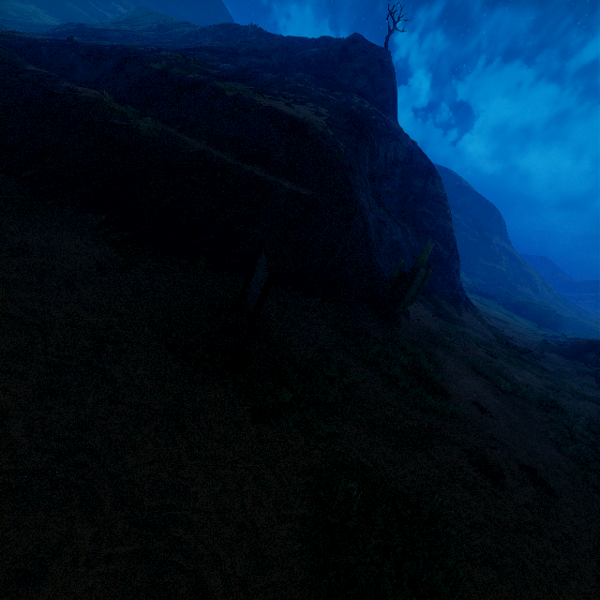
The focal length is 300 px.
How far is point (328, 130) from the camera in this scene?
1761 centimetres

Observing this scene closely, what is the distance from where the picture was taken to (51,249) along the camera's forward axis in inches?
282

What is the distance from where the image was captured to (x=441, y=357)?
42.8ft

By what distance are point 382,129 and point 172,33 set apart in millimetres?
39344

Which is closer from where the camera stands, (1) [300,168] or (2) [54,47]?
(1) [300,168]

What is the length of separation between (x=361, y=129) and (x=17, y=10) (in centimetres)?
7774

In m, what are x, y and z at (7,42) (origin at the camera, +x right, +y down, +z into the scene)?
(-19.84, -17.42, 20.31)

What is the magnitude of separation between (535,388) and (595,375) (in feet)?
45.1

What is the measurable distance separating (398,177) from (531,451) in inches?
958

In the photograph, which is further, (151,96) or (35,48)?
(35,48)

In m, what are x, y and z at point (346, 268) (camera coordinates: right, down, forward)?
(2.14, -1.45, 13.83)

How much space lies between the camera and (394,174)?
86.7 feet

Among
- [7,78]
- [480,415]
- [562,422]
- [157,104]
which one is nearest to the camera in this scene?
[480,415]

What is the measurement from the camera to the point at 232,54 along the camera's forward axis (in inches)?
1174

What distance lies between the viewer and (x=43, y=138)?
1059 cm

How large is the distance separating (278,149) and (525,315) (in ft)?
251

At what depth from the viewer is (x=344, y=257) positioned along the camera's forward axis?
45.0 ft

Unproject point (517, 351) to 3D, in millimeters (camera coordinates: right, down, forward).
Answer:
(16768, 3930, 23078)

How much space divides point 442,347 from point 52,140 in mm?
17802

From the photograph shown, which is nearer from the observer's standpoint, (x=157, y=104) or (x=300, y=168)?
(x=300, y=168)

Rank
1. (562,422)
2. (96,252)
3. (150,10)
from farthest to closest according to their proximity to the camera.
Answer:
(150,10) → (562,422) → (96,252)

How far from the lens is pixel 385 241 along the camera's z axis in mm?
20891

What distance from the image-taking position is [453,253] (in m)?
29.5
